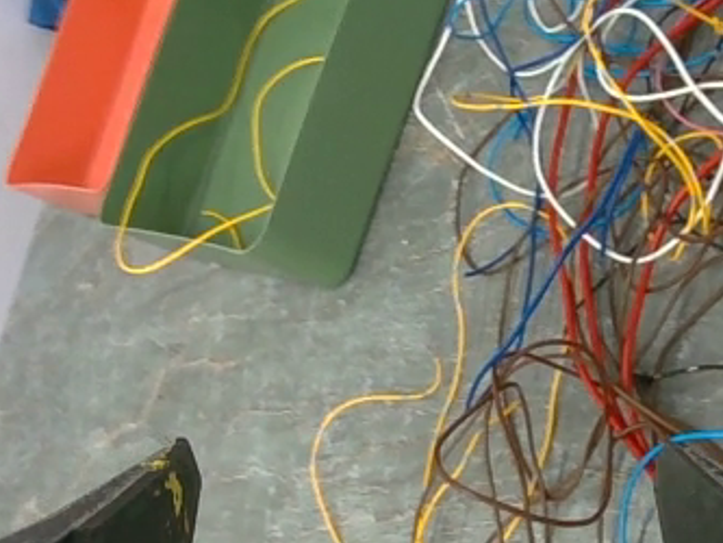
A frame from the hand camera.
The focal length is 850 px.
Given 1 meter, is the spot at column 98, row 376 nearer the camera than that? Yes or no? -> yes
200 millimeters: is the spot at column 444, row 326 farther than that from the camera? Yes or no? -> yes
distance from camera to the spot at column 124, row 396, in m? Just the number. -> 0.564
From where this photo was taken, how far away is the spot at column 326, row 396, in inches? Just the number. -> 16.6
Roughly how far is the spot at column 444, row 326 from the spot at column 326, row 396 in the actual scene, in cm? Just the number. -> 7.7
